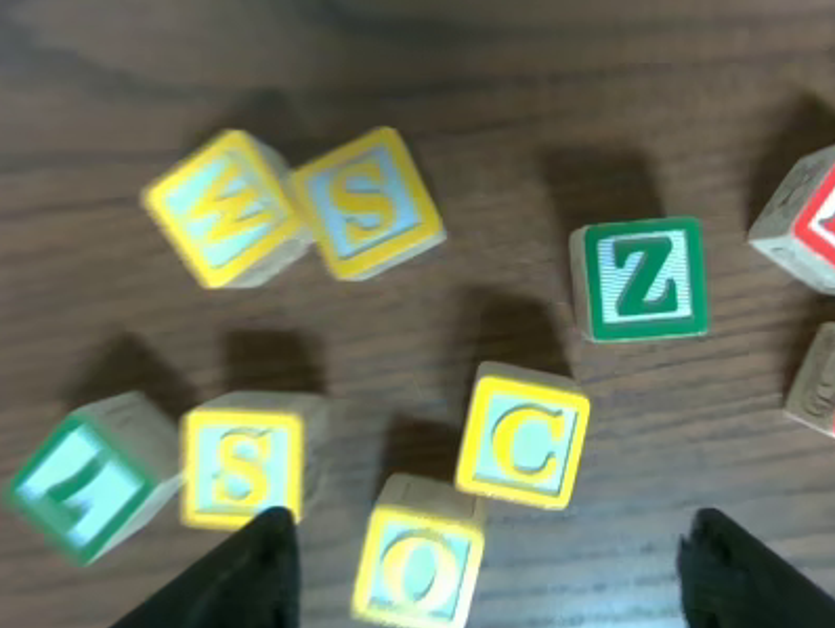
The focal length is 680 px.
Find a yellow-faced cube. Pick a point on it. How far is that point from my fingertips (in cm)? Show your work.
Where the fingertips would meet: pixel (478, 548), depth ≈ 9.5 cm
Yellow-faced cube: pixel (525, 433), depth ≈ 17.1 cm
Ahead = object depth − fingertip depth = 17.1 − 9.5 = 7.6 cm
Right of the fingertips ≈ 1.1 cm
Down from the fingertips ≈ -0.2 cm
Straight-line distance = √(ahead² + right² + down²) = √(7.6² + 1.1² + (-0.2)²) = 7.7 cm
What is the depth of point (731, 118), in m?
0.20
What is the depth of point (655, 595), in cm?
20.4
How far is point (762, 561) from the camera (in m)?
0.08
